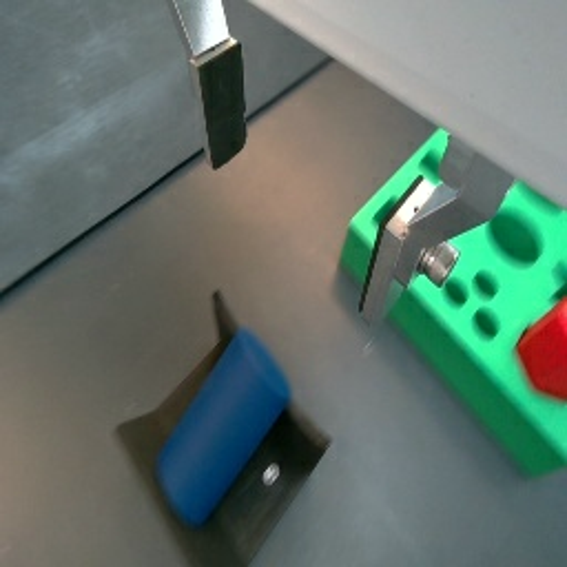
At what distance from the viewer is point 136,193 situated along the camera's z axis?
38.5cm

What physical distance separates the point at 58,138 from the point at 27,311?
0.132m

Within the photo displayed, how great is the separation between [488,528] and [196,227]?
0.345 meters

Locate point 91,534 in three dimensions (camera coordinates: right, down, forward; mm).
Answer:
(-142, 145, 262)

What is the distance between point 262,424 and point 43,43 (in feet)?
1.133

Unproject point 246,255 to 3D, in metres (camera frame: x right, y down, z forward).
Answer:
(-0.032, -0.022, 0.372)

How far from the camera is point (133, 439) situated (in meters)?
0.261

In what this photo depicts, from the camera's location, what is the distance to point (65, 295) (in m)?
0.339

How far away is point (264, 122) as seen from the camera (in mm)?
457

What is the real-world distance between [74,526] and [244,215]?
0.265 m

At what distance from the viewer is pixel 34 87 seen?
0.332 metres

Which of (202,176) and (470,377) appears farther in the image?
(202,176)

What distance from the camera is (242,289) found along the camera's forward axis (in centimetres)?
35.6

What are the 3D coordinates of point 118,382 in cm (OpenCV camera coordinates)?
(-14.3, 6.7, 31.0)

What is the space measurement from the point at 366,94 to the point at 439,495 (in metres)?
0.397

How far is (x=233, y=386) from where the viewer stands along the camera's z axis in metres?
0.231

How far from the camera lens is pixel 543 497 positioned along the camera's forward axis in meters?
0.295

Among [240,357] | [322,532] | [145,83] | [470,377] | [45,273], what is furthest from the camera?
[145,83]

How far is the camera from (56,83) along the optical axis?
0.341 m

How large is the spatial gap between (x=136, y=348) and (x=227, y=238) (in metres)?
0.127

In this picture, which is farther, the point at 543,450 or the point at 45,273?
the point at 45,273

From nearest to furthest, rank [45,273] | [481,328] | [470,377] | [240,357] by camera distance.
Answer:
[240,357], [470,377], [481,328], [45,273]

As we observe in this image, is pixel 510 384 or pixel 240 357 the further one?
pixel 510 384
